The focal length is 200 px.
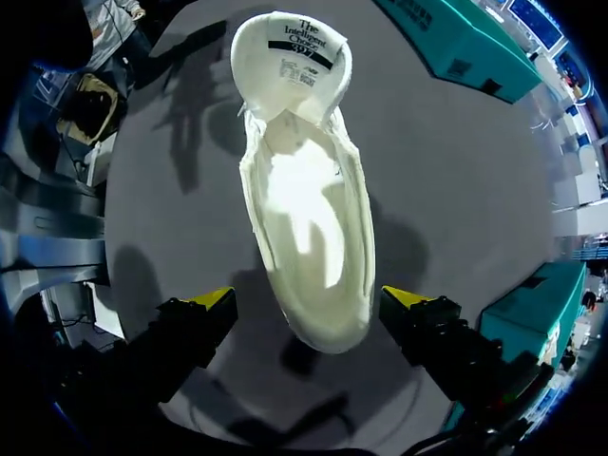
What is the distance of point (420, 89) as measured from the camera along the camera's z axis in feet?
0.762

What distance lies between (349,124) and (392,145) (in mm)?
60

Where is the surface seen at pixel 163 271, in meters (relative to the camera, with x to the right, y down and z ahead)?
(-0.193, 0.070, 0.212)

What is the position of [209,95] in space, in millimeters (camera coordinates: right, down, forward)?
(-149, -186, 236)

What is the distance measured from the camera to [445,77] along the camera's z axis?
0.227m

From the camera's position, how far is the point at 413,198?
21.6 centimetres

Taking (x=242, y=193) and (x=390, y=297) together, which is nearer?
(x=390, y=297)

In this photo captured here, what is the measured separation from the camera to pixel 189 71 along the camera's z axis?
245 mm

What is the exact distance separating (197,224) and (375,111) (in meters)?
0.268

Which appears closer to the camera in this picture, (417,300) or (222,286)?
(417,300)

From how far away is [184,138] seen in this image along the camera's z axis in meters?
0.229

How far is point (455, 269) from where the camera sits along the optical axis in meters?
0.206

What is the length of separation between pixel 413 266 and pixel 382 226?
2.48 inches

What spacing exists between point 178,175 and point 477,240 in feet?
1.383

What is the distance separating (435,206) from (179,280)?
337mm

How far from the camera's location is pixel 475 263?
0.206m

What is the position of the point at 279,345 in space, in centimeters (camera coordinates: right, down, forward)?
(-3.4, 15.0, 20.3)

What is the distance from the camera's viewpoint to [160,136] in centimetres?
23.1

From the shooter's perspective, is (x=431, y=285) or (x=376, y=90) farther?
(x=376, y=90)

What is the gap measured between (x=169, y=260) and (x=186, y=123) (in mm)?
194

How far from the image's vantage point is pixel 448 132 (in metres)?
0.224
